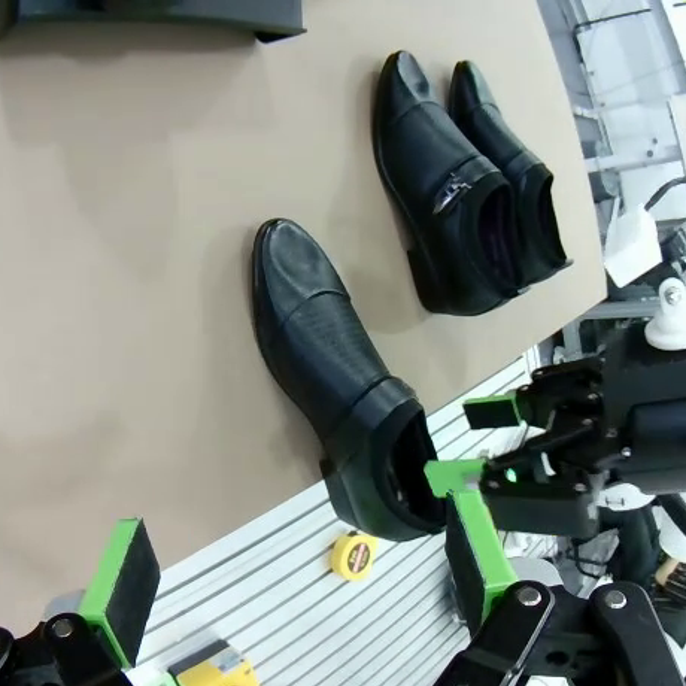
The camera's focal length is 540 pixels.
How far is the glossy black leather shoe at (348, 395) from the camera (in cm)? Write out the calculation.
True span ≈ 26.3 cm
Endpoints: (267, 223), (416, 537)
Apparent span = sqrt((416 - 267)^2 + (537 - 223)^2) = 348 px
Depth = focal length * true span / apparent span = 540 * 26.3 / 348 = 40.8 cm
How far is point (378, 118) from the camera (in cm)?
48.2
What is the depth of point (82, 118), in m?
0.32
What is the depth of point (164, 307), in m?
0.36
